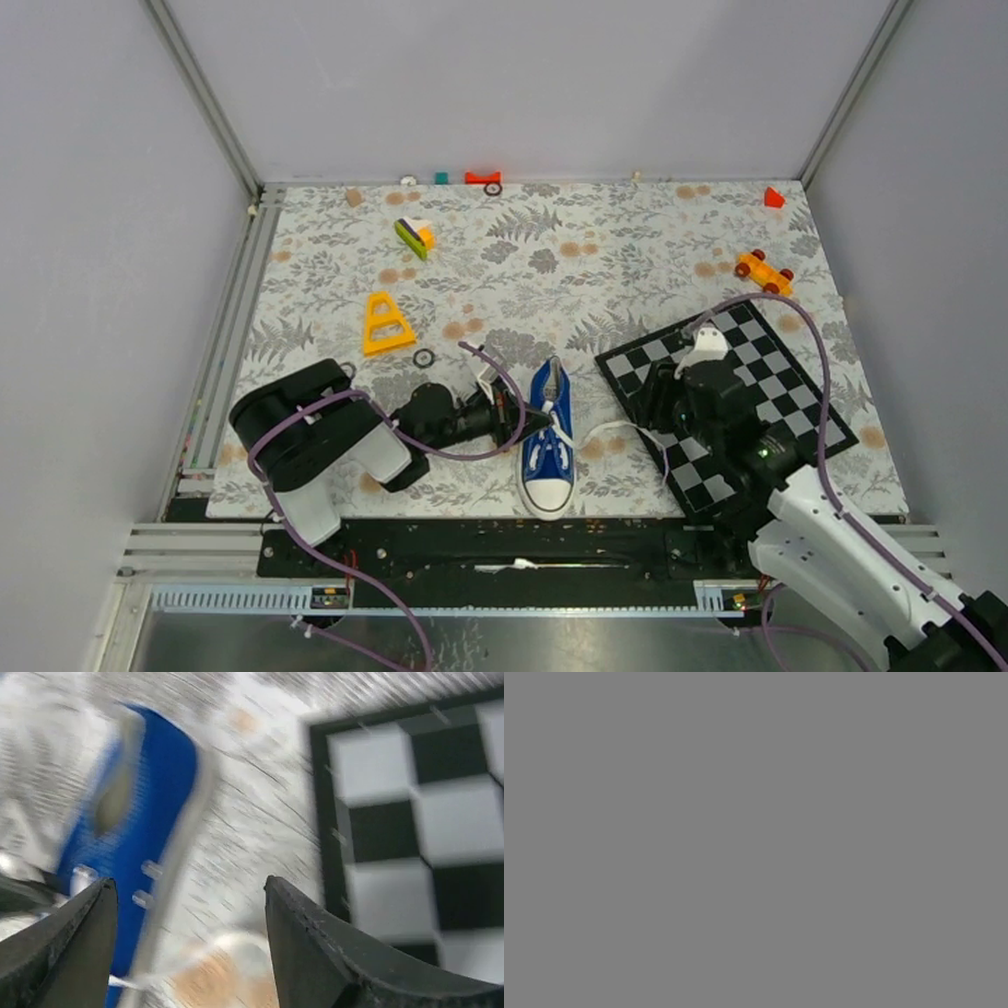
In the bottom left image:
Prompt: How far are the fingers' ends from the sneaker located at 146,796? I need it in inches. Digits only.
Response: 4.3

